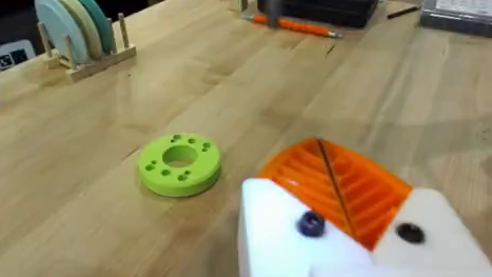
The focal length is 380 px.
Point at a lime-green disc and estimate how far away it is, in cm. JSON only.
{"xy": [179, 159], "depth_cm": 43.5}
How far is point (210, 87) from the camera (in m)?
0.57
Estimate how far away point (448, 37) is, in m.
0.72
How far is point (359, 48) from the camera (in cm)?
68.0
